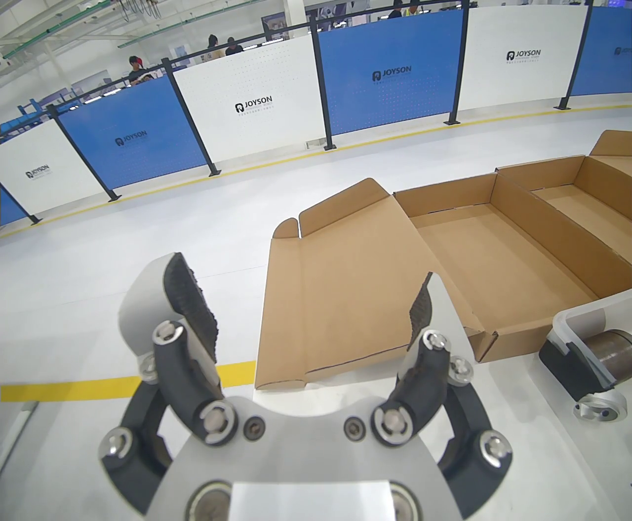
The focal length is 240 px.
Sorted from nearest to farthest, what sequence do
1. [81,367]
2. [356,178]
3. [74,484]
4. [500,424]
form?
[500,424], [74,484], [81,367], [356,178]

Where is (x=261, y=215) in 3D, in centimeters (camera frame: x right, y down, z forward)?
(-36.8, -38.4, 191.8)

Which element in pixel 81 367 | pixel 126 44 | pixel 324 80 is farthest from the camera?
pixel 126 44

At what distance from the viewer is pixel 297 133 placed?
2752mm

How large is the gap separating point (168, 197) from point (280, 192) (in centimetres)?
139.1

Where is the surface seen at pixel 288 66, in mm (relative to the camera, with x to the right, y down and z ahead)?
(-188, -1954, 2270)

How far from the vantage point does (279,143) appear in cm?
282.3

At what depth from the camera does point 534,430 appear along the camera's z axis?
0.21m

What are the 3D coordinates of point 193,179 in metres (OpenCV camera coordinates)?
(-1.379, -1.010, 2.839)

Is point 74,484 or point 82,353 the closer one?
point 74,484

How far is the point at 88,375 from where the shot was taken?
111.8cm

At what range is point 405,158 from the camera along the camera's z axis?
216.7cm

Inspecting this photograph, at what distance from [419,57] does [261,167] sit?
195.3 cm

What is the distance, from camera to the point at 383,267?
35.3 centimetres

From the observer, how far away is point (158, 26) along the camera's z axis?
2.61 metres

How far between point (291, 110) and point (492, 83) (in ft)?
7.34

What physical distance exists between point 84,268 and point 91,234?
0.67 meters

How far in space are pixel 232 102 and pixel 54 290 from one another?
2403 millimetres

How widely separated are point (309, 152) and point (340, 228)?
262.3cm

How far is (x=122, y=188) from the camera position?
2982mm

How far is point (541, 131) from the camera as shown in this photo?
2.10 meters

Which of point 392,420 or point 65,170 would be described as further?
point 65,170

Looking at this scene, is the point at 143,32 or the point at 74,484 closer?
the point at 74,484
